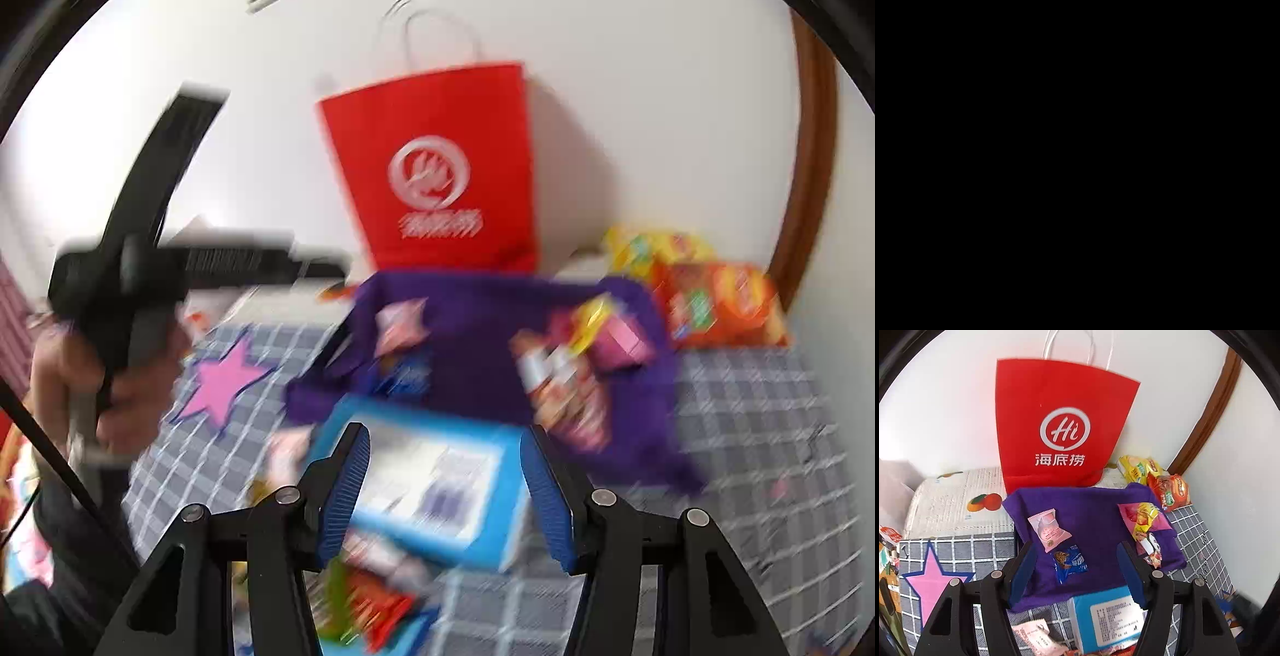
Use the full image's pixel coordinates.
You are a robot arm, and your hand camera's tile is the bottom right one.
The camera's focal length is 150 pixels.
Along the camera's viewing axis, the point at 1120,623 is 155 mm out.
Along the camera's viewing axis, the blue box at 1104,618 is 157 mm out.
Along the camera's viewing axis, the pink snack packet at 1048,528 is 264 mm out.
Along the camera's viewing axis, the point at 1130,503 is 359 mm out.
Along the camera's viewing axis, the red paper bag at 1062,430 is 230 mm out.
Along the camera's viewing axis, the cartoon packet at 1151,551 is 235 mm out.
